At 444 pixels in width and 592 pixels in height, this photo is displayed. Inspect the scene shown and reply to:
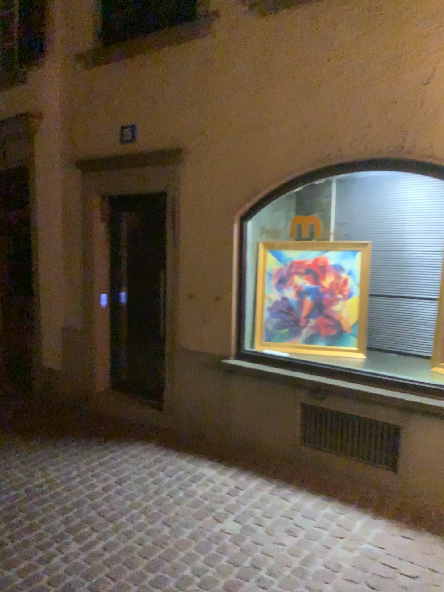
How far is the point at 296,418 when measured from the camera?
3.63m

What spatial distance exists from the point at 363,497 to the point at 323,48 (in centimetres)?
290

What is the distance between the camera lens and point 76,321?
4910 millimetres

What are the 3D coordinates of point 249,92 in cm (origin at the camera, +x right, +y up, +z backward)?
(21, 144, -363)

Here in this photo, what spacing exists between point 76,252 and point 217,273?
172cm

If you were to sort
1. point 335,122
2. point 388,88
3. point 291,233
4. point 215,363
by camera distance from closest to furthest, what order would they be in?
point 388,88 → point 335,122 → point 291,233 → point 215,363

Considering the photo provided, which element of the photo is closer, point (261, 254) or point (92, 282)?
point (261, 254)

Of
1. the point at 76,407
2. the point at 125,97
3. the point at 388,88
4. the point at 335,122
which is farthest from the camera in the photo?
the point at 76,407

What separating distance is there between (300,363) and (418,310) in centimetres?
107

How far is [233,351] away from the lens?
12.9 feet

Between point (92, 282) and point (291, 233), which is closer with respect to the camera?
point (291, 233)

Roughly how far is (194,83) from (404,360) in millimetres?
2748

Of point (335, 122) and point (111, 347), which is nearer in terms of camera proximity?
point (335, 122)

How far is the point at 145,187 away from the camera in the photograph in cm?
431

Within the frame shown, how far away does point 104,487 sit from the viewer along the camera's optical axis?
330cm

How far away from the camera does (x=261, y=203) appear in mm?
3678

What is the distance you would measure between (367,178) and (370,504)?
247cm

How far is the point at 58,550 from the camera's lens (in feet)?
8.79

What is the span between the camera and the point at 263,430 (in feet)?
12.3

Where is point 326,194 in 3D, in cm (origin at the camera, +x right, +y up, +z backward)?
(87, 79, -413)

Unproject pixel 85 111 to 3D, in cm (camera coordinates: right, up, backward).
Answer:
(-131, 172, -479)

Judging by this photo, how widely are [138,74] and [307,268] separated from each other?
86.8 inches

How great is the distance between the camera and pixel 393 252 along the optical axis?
159 inches
